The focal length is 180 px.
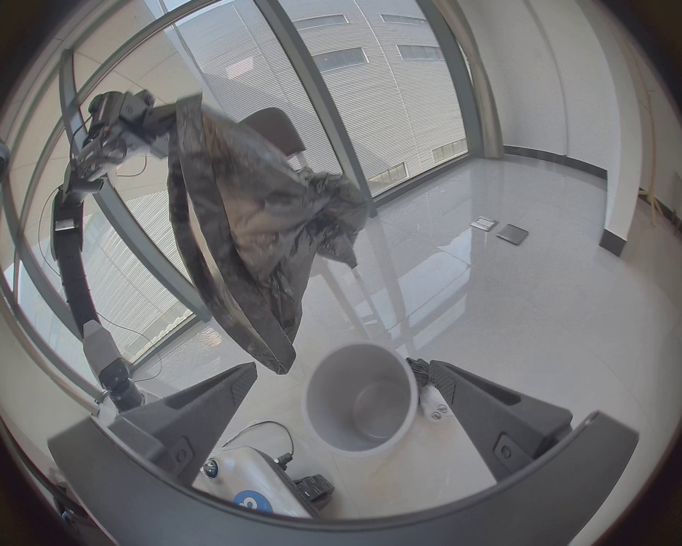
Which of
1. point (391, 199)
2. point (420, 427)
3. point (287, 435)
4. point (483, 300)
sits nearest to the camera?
point (420, 427)

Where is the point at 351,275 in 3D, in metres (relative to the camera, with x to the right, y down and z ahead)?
(0.052, 0.014, 0.931)

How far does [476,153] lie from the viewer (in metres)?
1.447

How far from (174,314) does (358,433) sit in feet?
5.284

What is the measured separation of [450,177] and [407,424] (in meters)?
1.729

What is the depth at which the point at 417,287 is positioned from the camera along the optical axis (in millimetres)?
718

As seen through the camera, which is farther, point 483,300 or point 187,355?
point 187,355

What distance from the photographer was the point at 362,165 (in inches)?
49.25

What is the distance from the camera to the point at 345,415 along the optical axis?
17.13 inches

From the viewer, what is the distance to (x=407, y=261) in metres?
0.842

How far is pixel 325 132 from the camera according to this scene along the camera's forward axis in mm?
1056

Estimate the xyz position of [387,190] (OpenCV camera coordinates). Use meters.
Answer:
(0.381, -0.671, 1.403)

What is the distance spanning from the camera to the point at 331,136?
1029 mm

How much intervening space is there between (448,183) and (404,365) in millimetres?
1517

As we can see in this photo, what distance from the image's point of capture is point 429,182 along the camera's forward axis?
1.381 m

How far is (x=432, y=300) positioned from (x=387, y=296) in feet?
0.597

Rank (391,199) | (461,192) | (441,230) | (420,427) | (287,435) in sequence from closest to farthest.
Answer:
(420,427), (287,435), (441,230), (461,192), (391,199)

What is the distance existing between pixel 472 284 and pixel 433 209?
0.654 meters

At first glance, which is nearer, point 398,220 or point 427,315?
point 427,315

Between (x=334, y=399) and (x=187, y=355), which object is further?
(x=187, y=355)

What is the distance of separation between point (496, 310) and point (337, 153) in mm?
1239

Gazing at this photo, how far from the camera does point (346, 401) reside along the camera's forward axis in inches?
18.15

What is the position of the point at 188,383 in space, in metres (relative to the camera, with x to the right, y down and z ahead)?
(-0.917, 0.662, 0.792)
